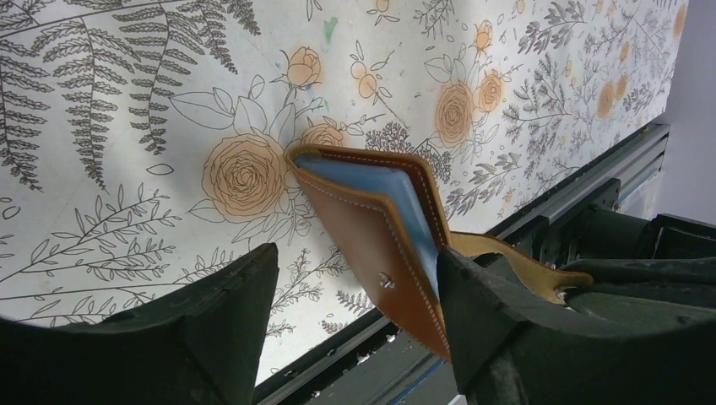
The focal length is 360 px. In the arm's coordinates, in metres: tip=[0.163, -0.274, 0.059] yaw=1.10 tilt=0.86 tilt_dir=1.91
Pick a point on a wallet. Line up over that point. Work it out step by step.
Wallet: at (369, 187)
Spot straight below the gripper: (294, 221)
Error right in the picture ≈ -0.002 m
Error up in the picture ≈ 0.030 m
Picture right, in the arm's axes = (cos(yaw), sin(yaw)) = (cos(1.10), sin(1.10)) = (0.454, 0.891)
Picture up, in the arm's axes = (-sin(yaw), cos(yaw)) = (-0.891, 0.454)
Move = error right × picture right + error up × picture up = -0.002 × (0.454, 0.891) + 0.030 × (-0.891, 0.454) = (-0.028, 0.012) m
Target = tip + move = (0.163, -0.274) + (-0.028, 0.012) = (0.135, -0.262) m
Length of the move = √((-0.028)² + 0.012²) = 0.030 m
Lined up to begin with (within 0.02 m)? 0.030 ≥ 0.02, so no
